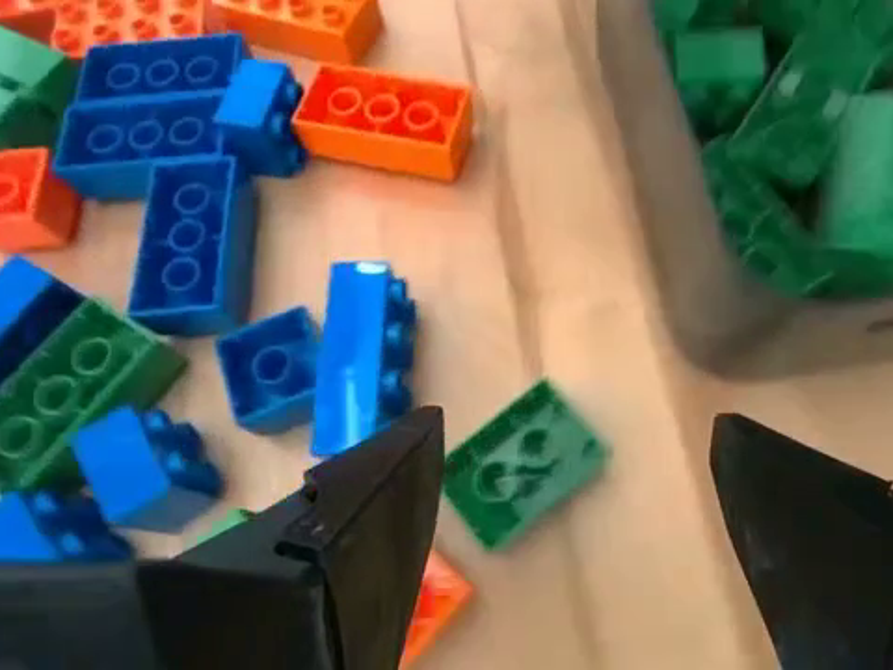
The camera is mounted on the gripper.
Input: Shifting my gaze from the small green studded plastic brick near (x=531, y=458) to the small blue block near (x=266, y=352) in this shot, do my eyes move right or left?
Output: left
Input: A curtain drawn across the picture starting from the right side would cover which first, the small green studded plastic brick near (x=531, y=458) or the small blue block near (x=266, y=352)?
Output: the small green studded plastic brick
Input: If the items were listed from top to bottom as they appear in the image, would the small blue block near (x=266, y=352) come after the small green studded plastic brick near (x=531, y=458)?
Output: no
Input: Cropping in from just one edge, from which edge, bottom or top, would the small blue block near (x=266, y=352) survive longer than the small blue square plastic brick near (x=38, y=527)?
Output: bottom
